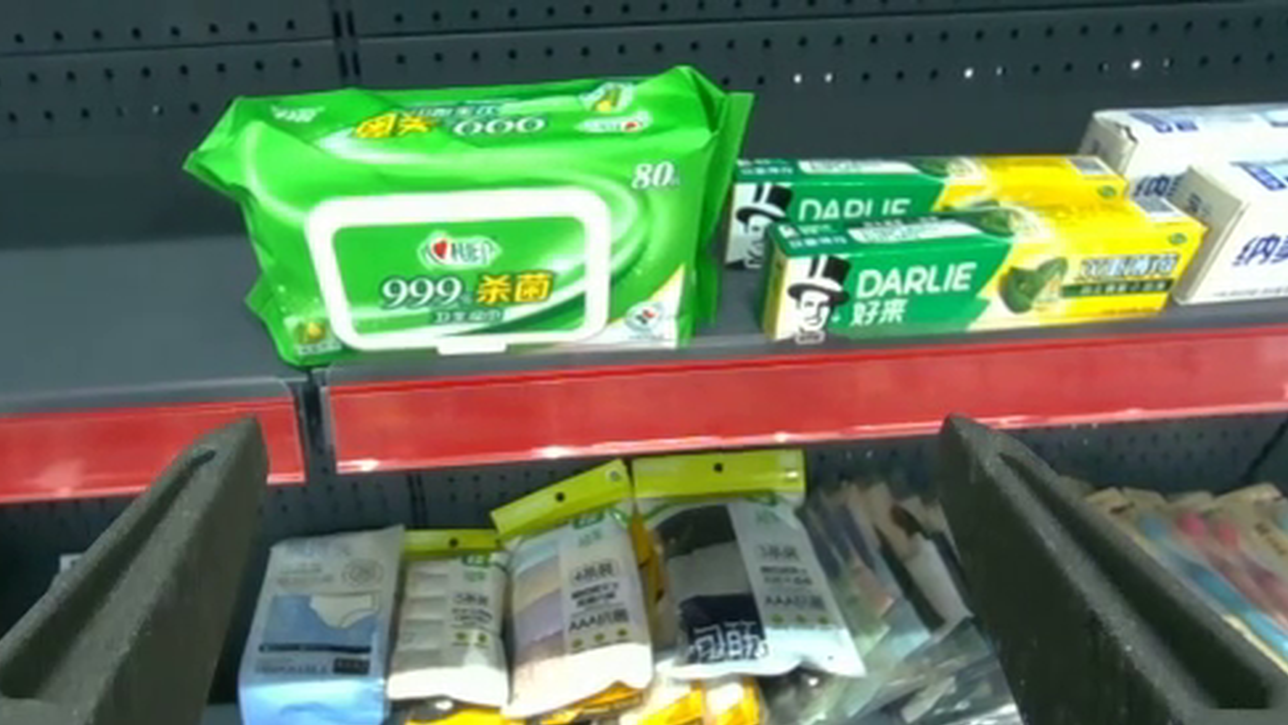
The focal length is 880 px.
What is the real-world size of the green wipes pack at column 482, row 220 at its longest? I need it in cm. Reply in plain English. Judging from the image, the green wipes pack at column 482, row 220 is about 18.2 centimetres long.
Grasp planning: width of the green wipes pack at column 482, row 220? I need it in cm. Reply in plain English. The width of the green wipes pack at column 482, row 220 is 10.4 centimetres.
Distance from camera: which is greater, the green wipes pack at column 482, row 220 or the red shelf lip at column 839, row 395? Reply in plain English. Of the pair the green wipes pack at column 482, row 220 and the red shelf lip at column 839, row 395, the one farther out is the red shelf lip.
